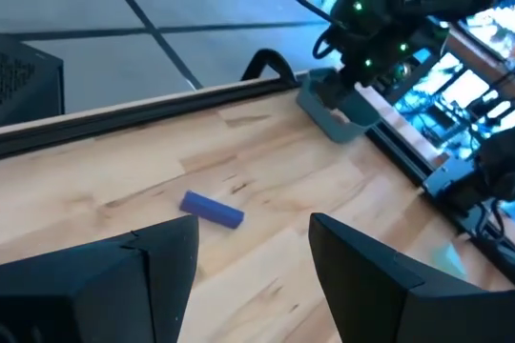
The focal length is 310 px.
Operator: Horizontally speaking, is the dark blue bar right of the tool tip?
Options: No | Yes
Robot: No
